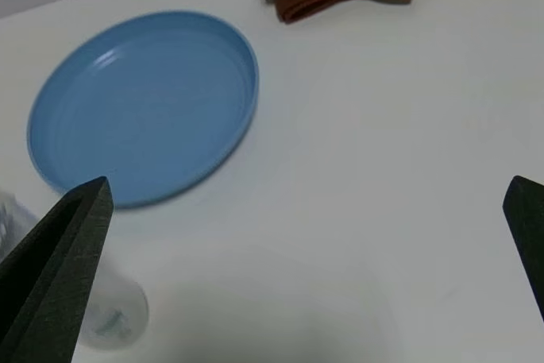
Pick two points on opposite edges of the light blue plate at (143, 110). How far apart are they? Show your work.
Physical size ≈ 20.0 cm
Opposite edges: (38, 171), (251, 49)
Size in pixels = √((251 − 38)² + (171 − 49)²) = 245 px
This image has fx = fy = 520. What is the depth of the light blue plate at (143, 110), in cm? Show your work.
Distance = focal length × physical size / size in pixels = 520 × 20.0 / 245 = 42.4 cm
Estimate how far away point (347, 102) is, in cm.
40.7
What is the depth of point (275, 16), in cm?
47.3
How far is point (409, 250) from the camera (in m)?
0.34
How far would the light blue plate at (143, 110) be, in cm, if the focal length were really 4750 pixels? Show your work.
Distance = focal length × physical size / size in pixels = 4750 × 20.0 / 245 = 387.8 cm
